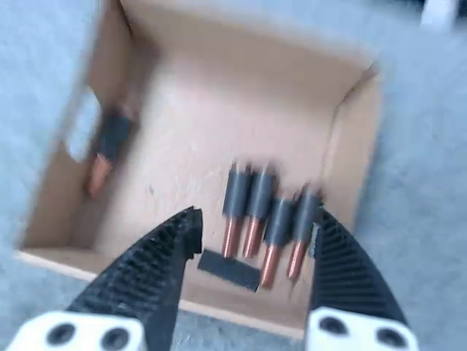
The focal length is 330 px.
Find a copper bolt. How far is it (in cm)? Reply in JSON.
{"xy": [273, 251], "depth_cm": 24.7}
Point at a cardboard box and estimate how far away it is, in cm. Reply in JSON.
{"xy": [238, 88], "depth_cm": 27.0}
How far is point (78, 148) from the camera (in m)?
0.265
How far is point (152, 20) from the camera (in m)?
0.226
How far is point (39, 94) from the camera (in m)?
0.272
